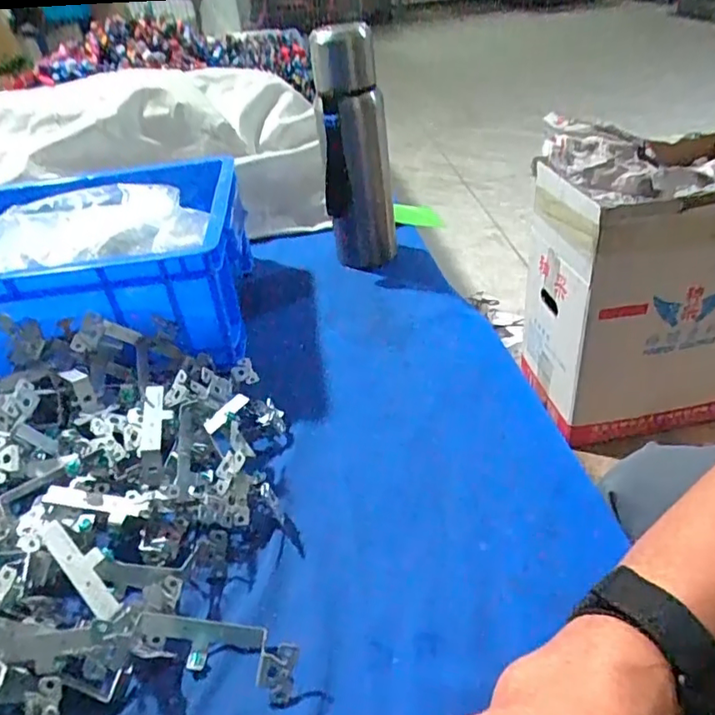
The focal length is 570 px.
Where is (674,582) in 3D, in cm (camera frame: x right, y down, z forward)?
(13.9, 9.9, 24.8)

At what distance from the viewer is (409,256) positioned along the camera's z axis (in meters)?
0.681

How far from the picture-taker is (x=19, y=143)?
2.490ft

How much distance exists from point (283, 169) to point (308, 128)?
6.8cm

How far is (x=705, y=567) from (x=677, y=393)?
3.533 ft

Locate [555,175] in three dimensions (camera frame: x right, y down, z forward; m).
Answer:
(0.398, -0.366, 1.139)

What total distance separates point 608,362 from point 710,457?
807 mm

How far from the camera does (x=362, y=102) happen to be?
0.576m

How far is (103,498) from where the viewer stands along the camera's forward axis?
371mm

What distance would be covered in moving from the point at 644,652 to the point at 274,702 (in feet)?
0.614

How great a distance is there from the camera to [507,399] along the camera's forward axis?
0.478m

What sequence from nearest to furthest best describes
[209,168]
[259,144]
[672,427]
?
[209,168] < [259,144] < [672,427]

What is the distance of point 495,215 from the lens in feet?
8.799

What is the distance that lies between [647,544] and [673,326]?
36.72 inches

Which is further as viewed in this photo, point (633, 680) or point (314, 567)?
point (314, 567)

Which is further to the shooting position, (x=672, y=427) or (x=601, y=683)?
(x=672, y=427)

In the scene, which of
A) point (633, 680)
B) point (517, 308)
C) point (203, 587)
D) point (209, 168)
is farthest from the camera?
point (517, 308)

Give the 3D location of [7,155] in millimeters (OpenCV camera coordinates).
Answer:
(-457, -264, 740)

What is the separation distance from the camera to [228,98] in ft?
2.639

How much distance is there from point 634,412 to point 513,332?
664 millimetres

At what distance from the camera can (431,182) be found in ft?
9.141

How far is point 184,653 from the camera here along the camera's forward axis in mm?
320

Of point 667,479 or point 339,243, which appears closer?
point 667,479
